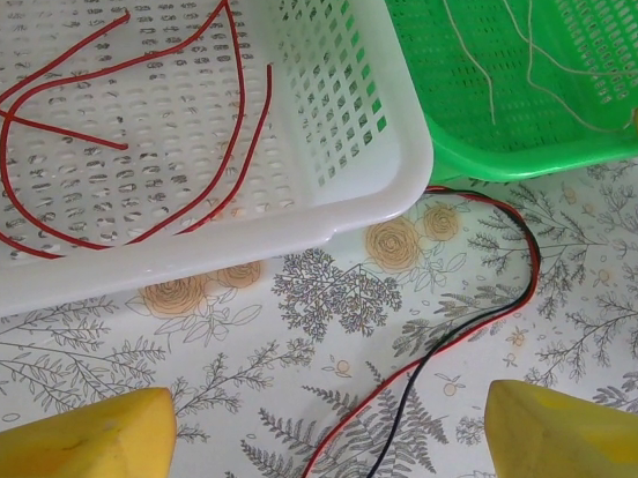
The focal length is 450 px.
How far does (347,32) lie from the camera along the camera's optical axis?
0.247 meters

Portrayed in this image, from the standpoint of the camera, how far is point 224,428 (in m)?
0.257

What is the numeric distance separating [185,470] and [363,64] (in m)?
0.241

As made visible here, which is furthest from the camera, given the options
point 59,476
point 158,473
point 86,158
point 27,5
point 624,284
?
point 624,284

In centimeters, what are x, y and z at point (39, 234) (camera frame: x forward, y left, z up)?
(26.1, 16.2, 0.2)

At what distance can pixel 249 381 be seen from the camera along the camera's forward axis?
10.51 inches

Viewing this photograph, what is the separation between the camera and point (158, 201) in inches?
11.06

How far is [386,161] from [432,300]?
124 millimetres

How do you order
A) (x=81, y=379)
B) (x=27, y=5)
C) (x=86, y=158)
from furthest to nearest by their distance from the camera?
(x=27, y=5), (x=86, y=158), (x=81, y=379)

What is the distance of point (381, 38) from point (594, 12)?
25.4 centimetres

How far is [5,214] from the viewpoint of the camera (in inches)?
10.18

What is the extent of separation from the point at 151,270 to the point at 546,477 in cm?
14.4

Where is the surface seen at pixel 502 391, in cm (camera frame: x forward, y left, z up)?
(8.5, -3.5, -2.9)

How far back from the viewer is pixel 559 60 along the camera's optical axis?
0.389 meters

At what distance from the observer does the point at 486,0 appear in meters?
0.394

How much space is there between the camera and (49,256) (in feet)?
0.836

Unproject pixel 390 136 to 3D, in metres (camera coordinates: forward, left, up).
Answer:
(0.224, -0.035, 0.051)

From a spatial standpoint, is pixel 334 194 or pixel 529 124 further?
pixel 529 124

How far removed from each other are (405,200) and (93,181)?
7.55 inches

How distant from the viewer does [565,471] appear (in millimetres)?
64

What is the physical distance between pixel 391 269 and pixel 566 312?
139mm

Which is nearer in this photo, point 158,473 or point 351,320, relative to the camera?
point 158,473

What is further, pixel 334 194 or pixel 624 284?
pixel 624 284
